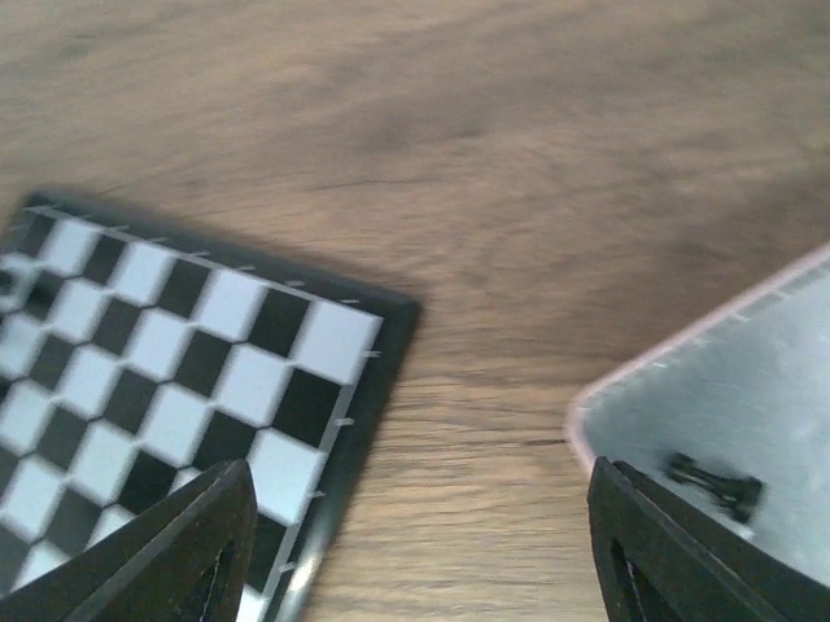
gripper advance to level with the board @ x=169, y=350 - 6.0 inches
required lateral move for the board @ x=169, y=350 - left
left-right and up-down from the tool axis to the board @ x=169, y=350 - left 5.0 inches / down 2.2 inches
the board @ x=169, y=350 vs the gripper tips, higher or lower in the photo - higher
